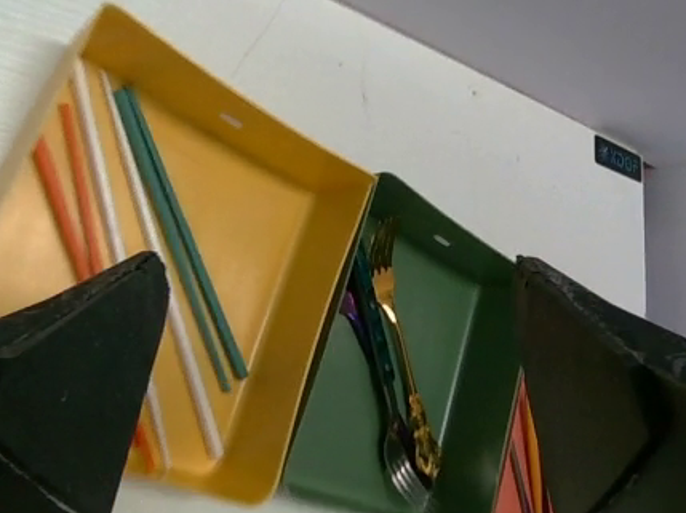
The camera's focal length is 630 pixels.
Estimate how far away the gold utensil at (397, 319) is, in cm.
47.6
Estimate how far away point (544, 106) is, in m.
0.639
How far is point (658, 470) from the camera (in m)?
0.075
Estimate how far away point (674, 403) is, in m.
0.071
